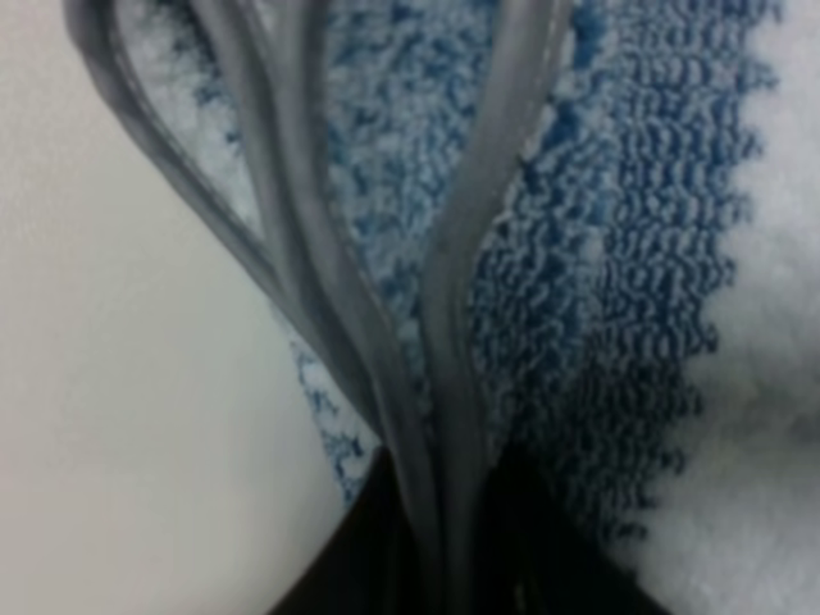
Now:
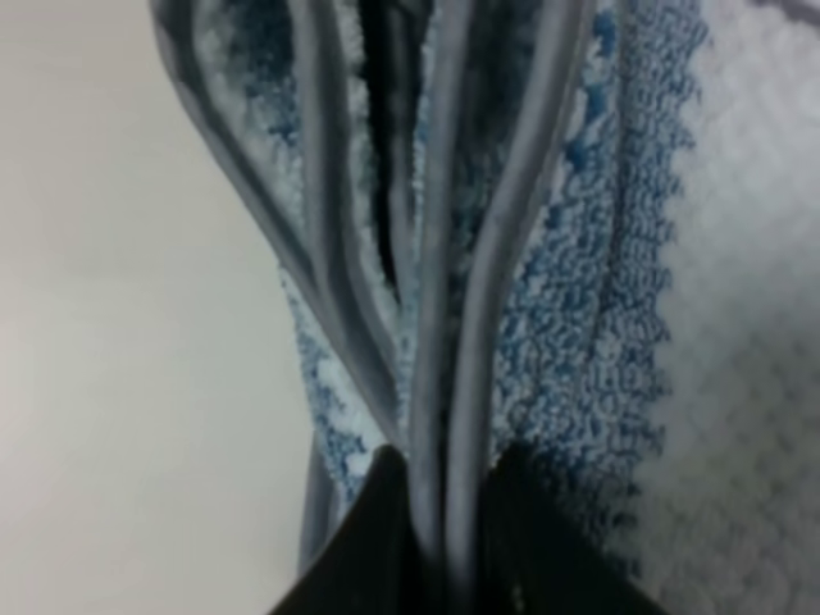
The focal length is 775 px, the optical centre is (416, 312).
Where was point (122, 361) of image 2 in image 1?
out of view
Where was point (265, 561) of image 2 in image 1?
out of view
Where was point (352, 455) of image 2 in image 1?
moved
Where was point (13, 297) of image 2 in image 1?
out of view
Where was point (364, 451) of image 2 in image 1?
moved
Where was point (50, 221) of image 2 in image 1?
out of view
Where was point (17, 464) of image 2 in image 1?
out of view
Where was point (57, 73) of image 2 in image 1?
out of view
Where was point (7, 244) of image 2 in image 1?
out of view
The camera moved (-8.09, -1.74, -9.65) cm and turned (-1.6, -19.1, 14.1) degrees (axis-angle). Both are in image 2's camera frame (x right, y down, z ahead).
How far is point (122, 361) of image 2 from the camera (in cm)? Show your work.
Match in image 1: out of view, so can't triangulate
Depth by eye ≈ 20.1 cm
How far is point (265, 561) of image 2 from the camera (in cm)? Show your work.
Match in image 1: out of view, so can't triangulate
Depth by eye ≈ 20.3 cm
